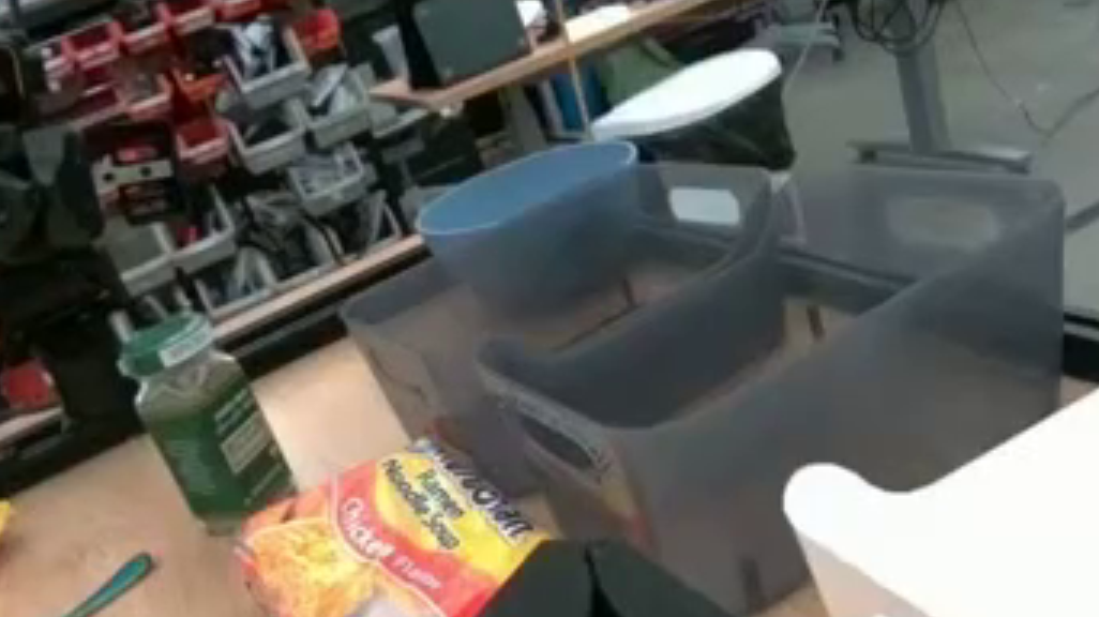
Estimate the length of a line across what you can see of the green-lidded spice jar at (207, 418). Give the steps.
Physical size ≈ 5.2 cm
Endpoints: (154, 445), (251, 396)
Size in pixels = √((251 - 154)² + (445 - 396)²) = 109 px
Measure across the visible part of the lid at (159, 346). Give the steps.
Physical size ≈ 4.3 cm
Endpoints: (124, 361), (210, 325)
Size in pixels = √((210 - 124)² + (361 - 325)²) = 93 px
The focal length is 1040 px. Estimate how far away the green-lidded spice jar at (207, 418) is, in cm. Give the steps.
Distance = focal length · physical size / size in pixels = 1040 · 5.2 / 109 = 49.6 cm
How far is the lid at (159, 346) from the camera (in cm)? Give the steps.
Distance = focal length · physical size / size in pixels = 1040 · 4.3 / 93 = 48.1 cm
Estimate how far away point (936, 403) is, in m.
0.34
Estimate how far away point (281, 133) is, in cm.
227.4
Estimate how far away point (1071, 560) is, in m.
0.28
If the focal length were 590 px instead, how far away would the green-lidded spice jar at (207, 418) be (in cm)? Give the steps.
Distance = focal length · physical size / size in pixels = 590 · 5.2 / 109 = 28.1 cm
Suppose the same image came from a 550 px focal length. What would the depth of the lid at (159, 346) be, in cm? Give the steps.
Distance = focal length · physical size / size in pixels = 550 · 4.3 / 93 = 25.4 cm
